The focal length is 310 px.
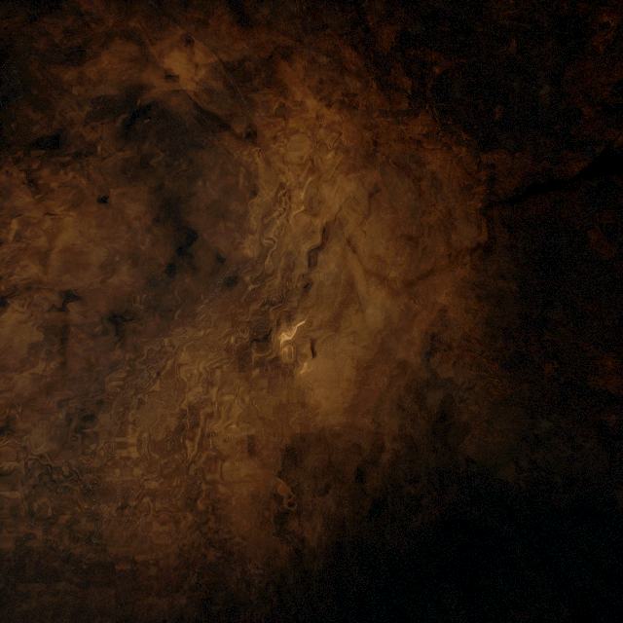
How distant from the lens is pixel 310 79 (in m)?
2.62

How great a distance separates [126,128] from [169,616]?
520 centimetres

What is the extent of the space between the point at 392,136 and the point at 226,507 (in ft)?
11.6

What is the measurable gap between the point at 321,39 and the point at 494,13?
1167 millimetres

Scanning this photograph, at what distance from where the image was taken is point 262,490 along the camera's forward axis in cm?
281

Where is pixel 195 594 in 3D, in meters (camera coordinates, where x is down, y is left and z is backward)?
(2.21, 0.91, -2.44)

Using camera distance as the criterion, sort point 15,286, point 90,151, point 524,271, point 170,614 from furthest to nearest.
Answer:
point 15,286
point 90,151
point 170,614
point 524,271

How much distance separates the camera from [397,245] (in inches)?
124

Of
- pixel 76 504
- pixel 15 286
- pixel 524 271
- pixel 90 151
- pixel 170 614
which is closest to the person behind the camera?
pixel 524 271

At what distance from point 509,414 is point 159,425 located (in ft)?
12.1

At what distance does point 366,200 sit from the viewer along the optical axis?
322 centimetres

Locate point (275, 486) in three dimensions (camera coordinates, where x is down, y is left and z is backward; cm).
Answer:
(159, 32, -283)

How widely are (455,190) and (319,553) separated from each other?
9.71 ft

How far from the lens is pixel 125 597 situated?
262 centimetres

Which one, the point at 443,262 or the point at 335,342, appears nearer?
the point at 443,262

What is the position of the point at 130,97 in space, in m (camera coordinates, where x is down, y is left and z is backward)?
(-2.65, 2.24, -3.87)

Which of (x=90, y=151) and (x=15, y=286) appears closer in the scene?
(x=90, y=151)

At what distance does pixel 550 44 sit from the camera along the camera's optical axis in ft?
5.03

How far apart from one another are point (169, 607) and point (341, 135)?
4.23m

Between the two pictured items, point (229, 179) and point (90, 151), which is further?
point (229, 179)

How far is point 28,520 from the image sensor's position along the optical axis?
346 cm

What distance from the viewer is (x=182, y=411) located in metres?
3.83

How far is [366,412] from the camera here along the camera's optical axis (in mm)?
3023
